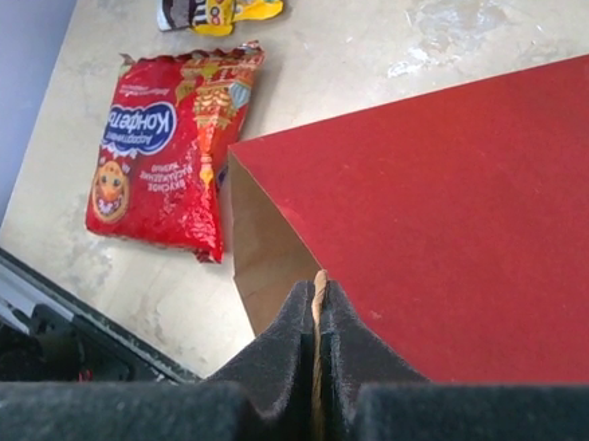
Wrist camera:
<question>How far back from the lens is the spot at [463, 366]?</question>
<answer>about 188mm</answer>
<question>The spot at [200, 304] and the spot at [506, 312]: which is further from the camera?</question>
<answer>the spot at [200, 304]</answer>
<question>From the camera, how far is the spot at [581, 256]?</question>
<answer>about 237mm</answer>
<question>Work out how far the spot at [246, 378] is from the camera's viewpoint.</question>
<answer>about 80mm</answer>
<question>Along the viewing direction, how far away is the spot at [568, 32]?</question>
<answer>about 432mm</answer>
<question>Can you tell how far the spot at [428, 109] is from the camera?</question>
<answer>about 279mm</answer>
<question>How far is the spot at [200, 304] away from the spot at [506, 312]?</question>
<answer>about 431mm</answer>
